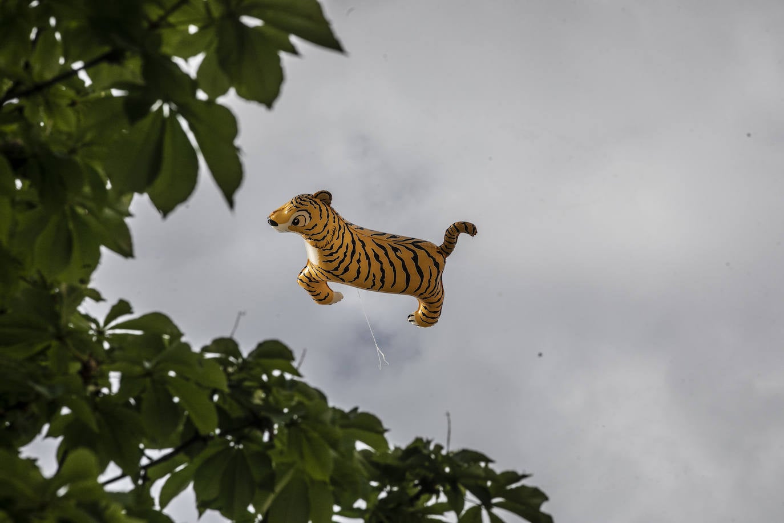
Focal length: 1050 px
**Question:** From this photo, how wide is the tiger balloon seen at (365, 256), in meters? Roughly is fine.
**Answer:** 0.3m

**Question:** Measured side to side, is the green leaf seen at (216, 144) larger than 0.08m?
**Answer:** No

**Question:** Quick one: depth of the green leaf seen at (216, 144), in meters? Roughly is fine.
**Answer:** 1.6m

